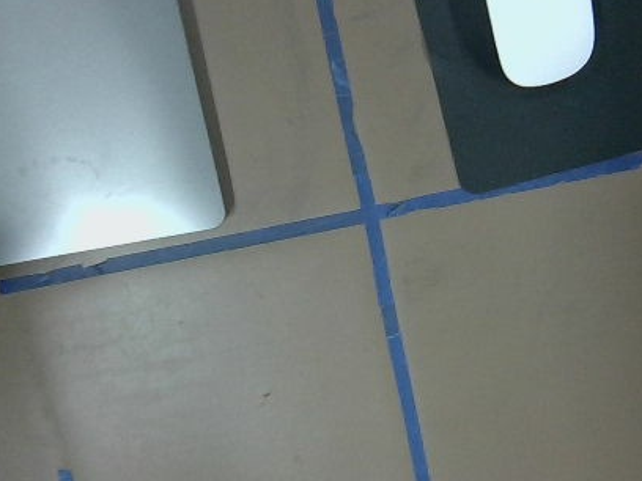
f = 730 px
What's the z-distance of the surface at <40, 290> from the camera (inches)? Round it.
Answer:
around 19 inches
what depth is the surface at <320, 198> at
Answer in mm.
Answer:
around 465 millimeters
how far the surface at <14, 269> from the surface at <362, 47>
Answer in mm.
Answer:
around 266 millimeters
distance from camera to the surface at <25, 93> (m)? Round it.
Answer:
around 0.45 meters
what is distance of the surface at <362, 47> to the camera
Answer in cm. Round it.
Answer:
around 44 centimeters
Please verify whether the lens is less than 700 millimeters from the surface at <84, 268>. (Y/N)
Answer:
Y
